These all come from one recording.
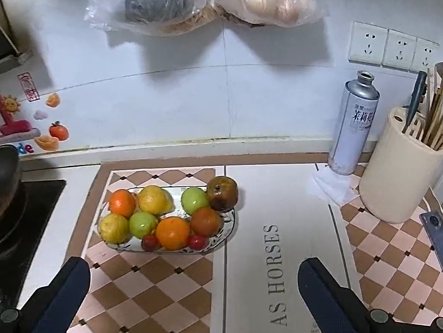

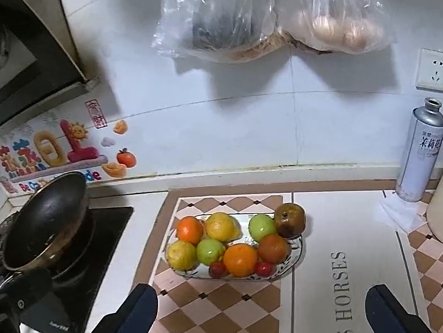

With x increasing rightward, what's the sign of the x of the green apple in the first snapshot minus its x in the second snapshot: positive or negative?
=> Negative.
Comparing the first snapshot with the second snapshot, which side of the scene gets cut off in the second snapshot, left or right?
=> Right.
